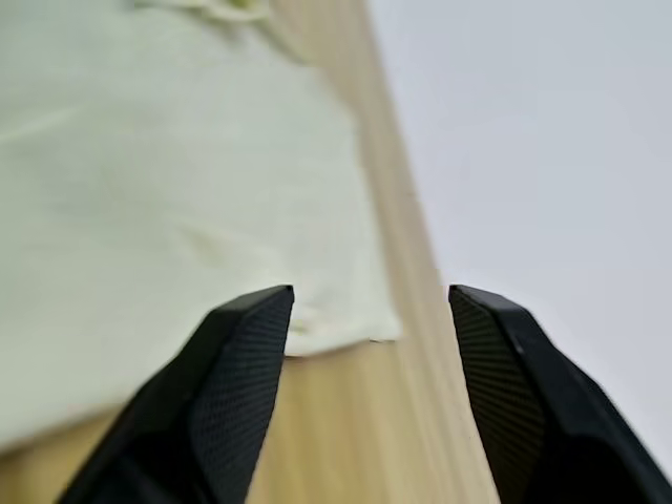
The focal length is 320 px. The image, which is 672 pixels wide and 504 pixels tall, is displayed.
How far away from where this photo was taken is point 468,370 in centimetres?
8.3

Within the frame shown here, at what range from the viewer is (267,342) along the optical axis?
8.1 centimetres

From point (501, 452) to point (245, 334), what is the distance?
59mm

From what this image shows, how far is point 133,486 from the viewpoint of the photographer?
0.161ft

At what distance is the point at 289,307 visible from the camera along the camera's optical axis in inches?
3.86

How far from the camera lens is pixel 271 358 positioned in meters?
0.08

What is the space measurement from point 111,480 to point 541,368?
0.07 metres

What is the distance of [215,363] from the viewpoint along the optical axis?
59 millimetres

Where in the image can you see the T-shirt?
(159,189)

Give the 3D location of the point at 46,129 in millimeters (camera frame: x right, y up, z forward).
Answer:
(-153, 73, 164)

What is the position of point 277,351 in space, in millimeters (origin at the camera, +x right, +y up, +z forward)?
(-17, -23, 88)

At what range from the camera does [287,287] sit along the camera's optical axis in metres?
0.10

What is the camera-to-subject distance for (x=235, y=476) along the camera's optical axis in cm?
6.5
